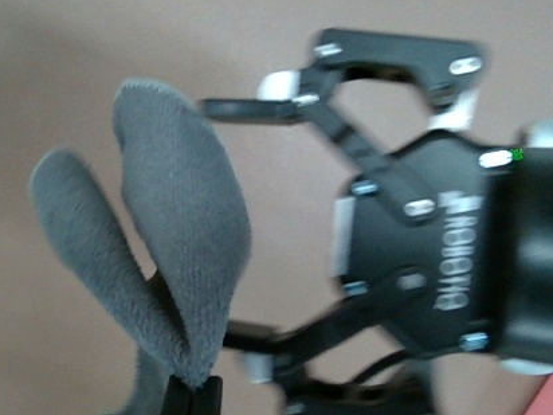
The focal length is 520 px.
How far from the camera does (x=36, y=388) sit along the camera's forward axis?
0.52 metres

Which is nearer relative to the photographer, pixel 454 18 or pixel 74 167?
pixel 74 167

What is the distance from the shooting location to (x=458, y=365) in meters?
0.80

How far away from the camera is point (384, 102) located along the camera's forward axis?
1.987 ft

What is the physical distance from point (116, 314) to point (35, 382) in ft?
1.48

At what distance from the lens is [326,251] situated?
0.63 metres

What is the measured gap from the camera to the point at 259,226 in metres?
0.58

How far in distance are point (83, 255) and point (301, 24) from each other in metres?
0.44

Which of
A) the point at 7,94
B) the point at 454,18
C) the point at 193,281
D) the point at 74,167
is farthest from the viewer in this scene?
the point at 454,18

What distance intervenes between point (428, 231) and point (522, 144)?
49 millimetres

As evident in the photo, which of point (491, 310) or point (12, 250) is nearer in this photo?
point (491, 310)

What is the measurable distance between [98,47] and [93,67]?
0.02 metres

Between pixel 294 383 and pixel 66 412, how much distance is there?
0.46m

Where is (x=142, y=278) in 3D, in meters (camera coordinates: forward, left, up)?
(0.151, 0.040, -0.021)

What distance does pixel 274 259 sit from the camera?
601 mm

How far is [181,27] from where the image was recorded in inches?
19.11

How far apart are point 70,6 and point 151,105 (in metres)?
0.35

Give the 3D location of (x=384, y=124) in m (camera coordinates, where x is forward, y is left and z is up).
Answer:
(0.613, -0.122, 0.095)

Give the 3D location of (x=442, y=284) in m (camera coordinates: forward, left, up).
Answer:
(0.177, -0.054, -0.025)

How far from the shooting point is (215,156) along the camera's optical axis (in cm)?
15.2

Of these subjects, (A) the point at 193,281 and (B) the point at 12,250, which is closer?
(A) the point at 193,281

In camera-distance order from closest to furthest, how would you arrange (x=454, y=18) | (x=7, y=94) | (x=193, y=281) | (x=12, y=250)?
(x=193, y=281)
(x=7, y=94)
(x=12, y=250)
(x=454, y=18)

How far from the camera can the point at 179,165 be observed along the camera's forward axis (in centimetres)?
14.6
